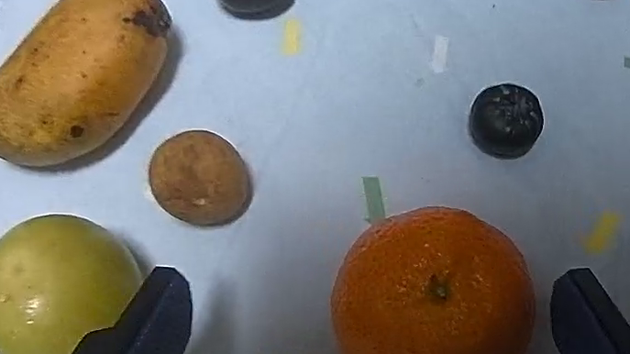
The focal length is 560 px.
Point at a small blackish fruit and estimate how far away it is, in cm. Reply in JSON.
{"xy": [505, 120], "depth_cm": 15.1}
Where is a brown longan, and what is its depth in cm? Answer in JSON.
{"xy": [200, 175], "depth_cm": 14.2}
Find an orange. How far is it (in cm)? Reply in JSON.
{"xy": [434, 306], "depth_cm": 10.8}
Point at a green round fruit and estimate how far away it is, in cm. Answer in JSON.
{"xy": [58, 293], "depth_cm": 11.3}
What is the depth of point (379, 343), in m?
0.109
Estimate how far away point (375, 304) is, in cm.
11.1
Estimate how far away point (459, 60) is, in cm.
17.3
